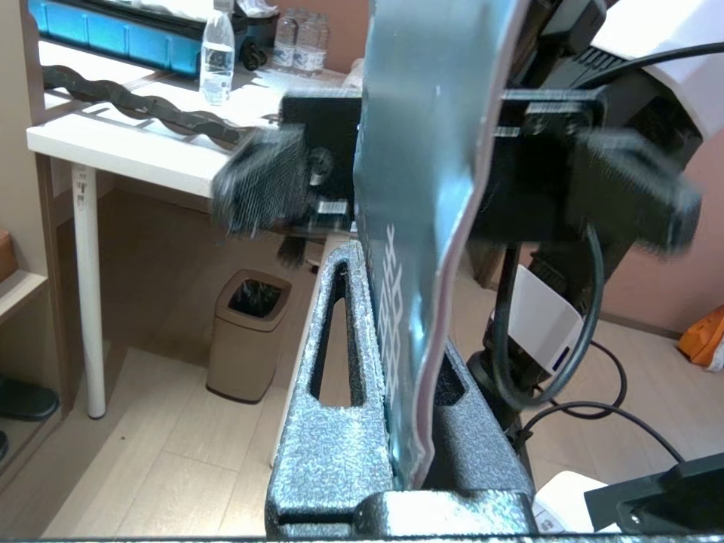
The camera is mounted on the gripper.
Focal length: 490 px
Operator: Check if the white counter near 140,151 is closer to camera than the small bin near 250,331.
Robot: Yes
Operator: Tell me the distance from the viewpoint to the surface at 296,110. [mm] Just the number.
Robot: 171
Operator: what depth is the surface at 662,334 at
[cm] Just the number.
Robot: 228.2
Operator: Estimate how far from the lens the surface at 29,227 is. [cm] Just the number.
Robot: 83.8
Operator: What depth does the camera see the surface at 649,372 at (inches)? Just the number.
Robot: 79.4
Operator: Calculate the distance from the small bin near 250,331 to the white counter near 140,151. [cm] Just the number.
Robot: 53.7
